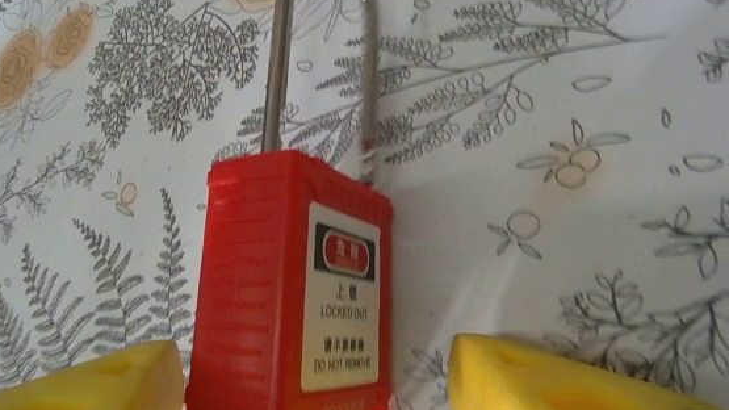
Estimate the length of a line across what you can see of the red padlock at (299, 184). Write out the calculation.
Physical size ≈ 3.2 cm
Opposite edges: (208, 184), (371, 185)
Apparent size = √((371 − 208)² + (185 − 184)²) = 163 px
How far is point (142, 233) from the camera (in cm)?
15.7
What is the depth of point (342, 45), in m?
0.135
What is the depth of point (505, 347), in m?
0.085
